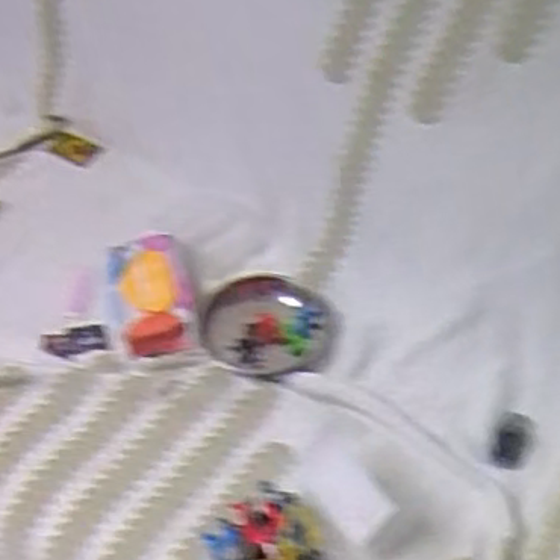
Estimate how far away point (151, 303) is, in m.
1.292
